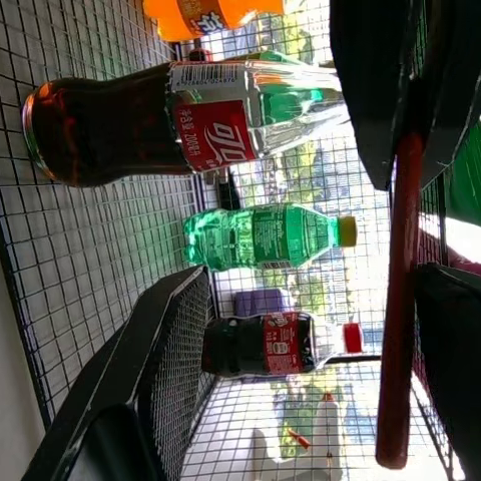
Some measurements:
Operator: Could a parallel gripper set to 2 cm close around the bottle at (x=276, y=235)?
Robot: no
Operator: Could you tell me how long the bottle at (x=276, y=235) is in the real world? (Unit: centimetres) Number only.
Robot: 15.6
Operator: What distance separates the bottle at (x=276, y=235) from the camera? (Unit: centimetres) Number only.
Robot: 35.2
